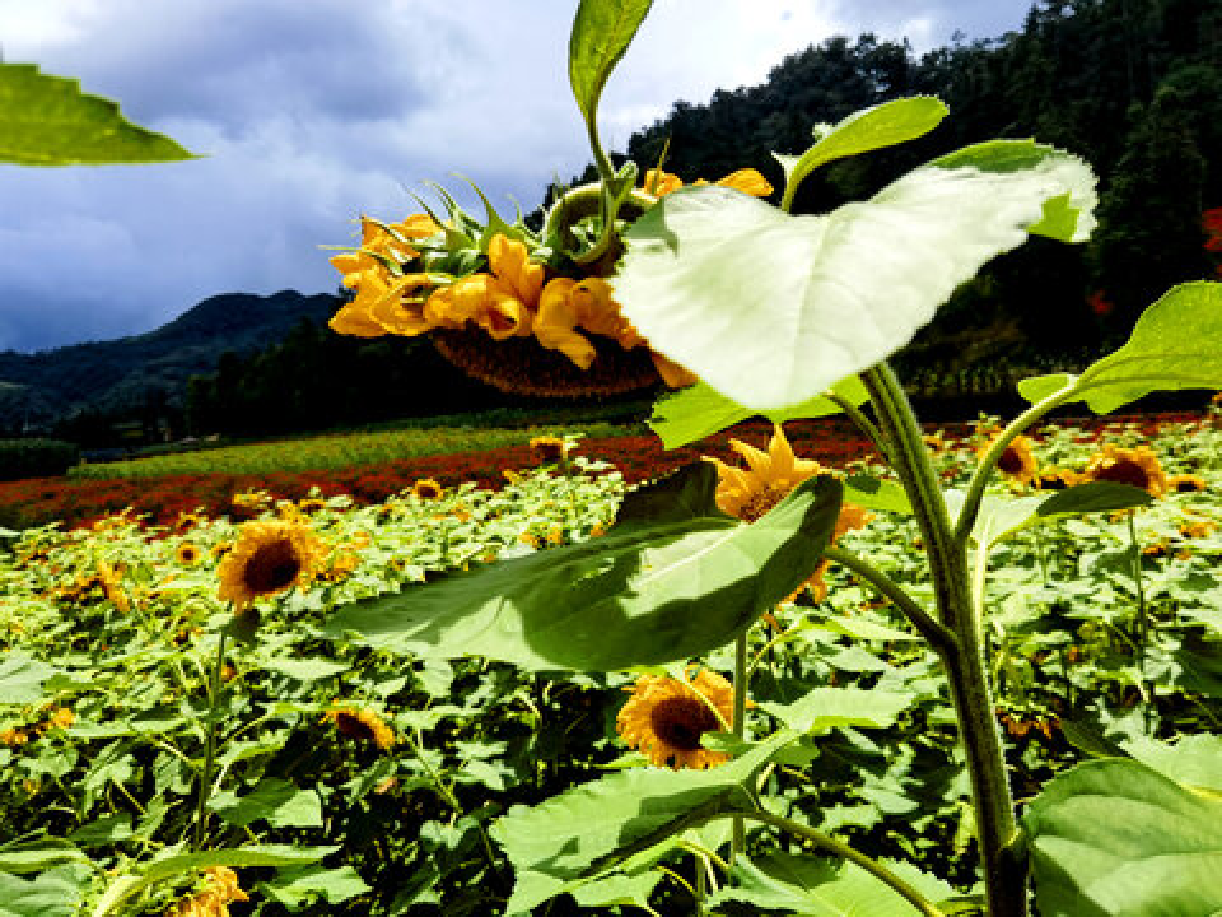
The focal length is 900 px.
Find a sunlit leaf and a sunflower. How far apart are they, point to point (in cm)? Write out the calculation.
Sunlit leaf: pixel (614, 587), depth ≈ 37.3 cm
Sunflower: pixel (675, 719), depth ≈ 91.2 cm
Difference in the image plane ≈ 22.1 cm
Depth difference = 91.2 - 37.3 = 53.9 cm
Total distance = sqrt(difference in the image plane^2 + depth difference^2) = sqrt(22.1^2 + 53.9^2) = 58.3 cm
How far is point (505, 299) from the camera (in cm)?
45.9
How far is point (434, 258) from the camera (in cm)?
49.6
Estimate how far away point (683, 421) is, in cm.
51.1
